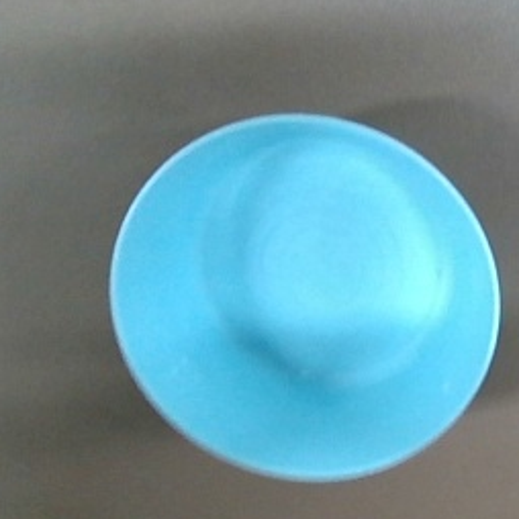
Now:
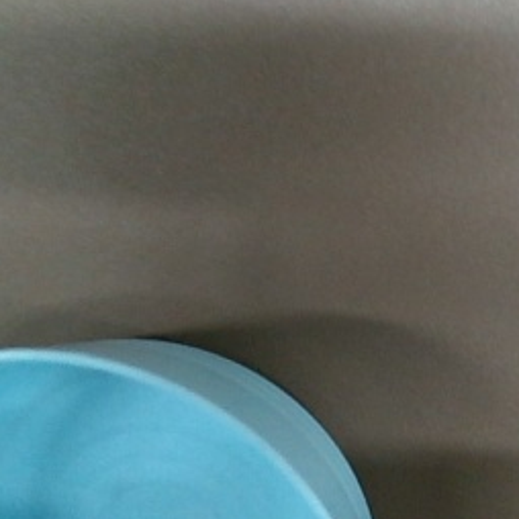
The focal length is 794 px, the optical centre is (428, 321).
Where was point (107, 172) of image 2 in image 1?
[209, 65]
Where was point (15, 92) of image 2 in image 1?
[147, 27]
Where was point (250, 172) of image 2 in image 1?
[294, 47]
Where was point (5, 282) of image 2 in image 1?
[161, 148]
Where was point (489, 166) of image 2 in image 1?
[435, 11]
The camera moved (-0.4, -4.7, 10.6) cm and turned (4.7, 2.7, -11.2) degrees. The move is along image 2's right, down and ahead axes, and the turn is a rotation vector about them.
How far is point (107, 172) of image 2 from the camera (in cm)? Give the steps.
Same point in image 1: (209, 65)
Lens distortion: small
With the camera's turn undone = (209, 65) rotated by (-4.7, -2.7, 11.2) degrees = (222, 92)
Disparity in x = 222 - 107 = 115 px
Pixels from centre = 222 - 428 = -206 px
Depth = (focal length * move right - pixels from centre * move ahead) / disparity = (794 * (-0.4) - (-206) * 10.6) / 115 = (-317.6 - (-2183.6)) / 115 = 1866 / 115 = 16.2 cm
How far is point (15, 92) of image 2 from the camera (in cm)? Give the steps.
Same point in image 1: (147, 27)
Lens distortion: small
With the camera's turn undone = (147, 27) rotated by (-4.7, -2.7, 11.2) degrees = (169, 43)
Disparity in x = 169 - 15 = 154 px
Pixels from centre = 169 - 428 = -259 px
Depth = (focal length * move right - pixels from centre * move ahead) / disparity = (794 * (-0.4) - (-259) * 10.6) / 154 = (-317.6 - (-2745.4)) / 154 = 2427.8 / 154 = 15.8 cm
